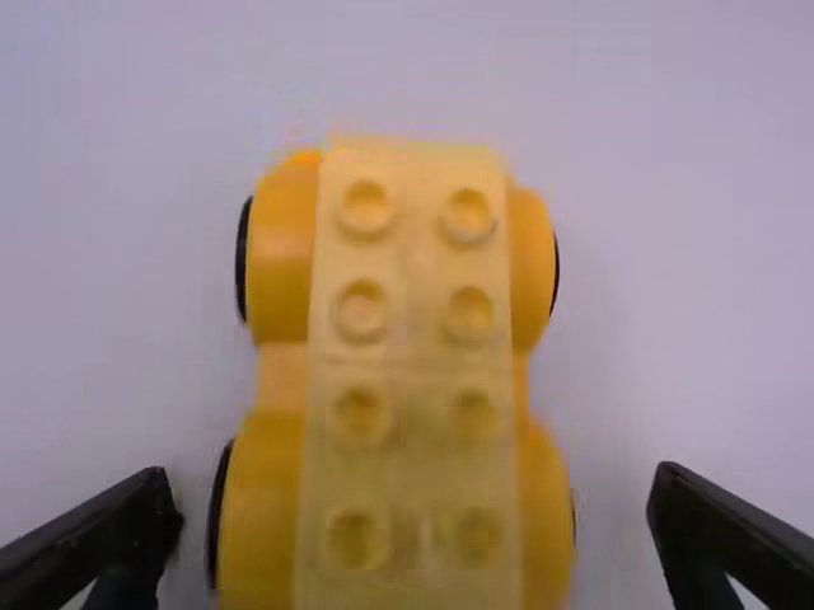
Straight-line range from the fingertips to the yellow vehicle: 3 centimetres.
